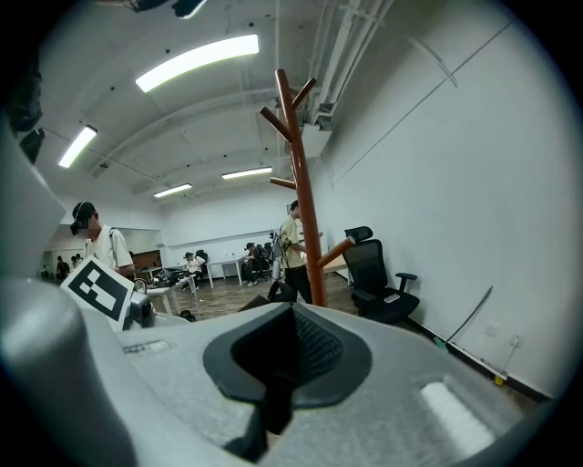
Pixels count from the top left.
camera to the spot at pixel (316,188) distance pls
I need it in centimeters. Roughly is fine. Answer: Around 386 centimeters.
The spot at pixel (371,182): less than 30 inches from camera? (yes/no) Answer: No.
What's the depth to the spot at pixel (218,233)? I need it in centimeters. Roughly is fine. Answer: Around 413 centimeters.
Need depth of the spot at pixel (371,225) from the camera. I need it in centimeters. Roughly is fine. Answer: Around 182 centimeters.
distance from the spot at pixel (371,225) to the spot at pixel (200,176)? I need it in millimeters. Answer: Around 4282 millimeters.
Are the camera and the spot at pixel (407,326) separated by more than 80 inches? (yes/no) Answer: No.
